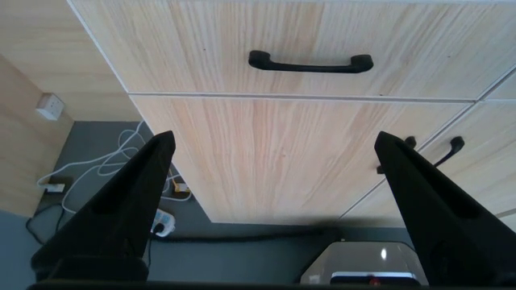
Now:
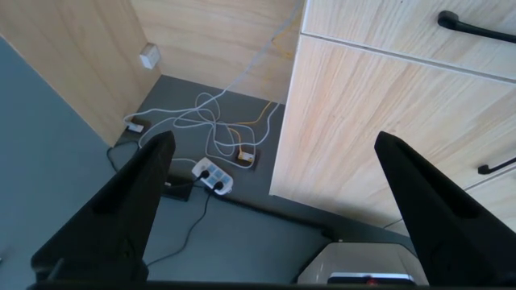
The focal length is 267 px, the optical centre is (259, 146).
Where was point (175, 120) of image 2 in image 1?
[99, 168]
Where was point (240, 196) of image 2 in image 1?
[185, 231]
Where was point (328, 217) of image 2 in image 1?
[278, 229]
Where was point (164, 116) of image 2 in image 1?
[84, 168]
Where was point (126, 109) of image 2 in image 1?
[37, 172]
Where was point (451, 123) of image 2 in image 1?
[329, 140]
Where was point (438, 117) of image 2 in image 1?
[314, 137]
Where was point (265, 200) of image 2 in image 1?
[212, 230]
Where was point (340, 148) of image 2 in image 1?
[246, 177]
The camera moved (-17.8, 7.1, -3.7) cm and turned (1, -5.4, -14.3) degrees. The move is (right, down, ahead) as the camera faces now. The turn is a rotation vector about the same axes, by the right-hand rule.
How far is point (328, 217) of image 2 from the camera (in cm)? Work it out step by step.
In image 1: (278, 229)
Lens distortion: small
With the camera's turn undone = (278, 229) rotated by (-1, 5.4, 14.3) degrees = (281, 240)
Shift in x = 281 − 328 = -47 px
Pixels from centre = 281 − 259 = 22 px
Depth = (focal length × move right − pixels from centre × move ahead) / shift = (267 × (-17.8) − 22 × (-3.7)) / (-47) = (-4752.6 − (-81.4)) / (-47) = -4671.2 / (-47) = 99.4 cm
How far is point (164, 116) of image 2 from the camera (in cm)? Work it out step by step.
In image 1: (84, 168)
Lens distortion: small
With the camera's turn undone = (84, 168) rotated by (-1, 5.4, 14.3) degrees = (117, 133)
Shift in x = 117 − 164 = -47 px
Pixels from centre = 117 − 259 = -142 px
Depth = (focal length × move right − pixels from centre × move ahead) / shift = (267 × (-17.8) − (-142) × (-3.7)) / (-47) = (-4752.6 − 525.4) / (-47) = -5278 / (-47) = 112.3 cm
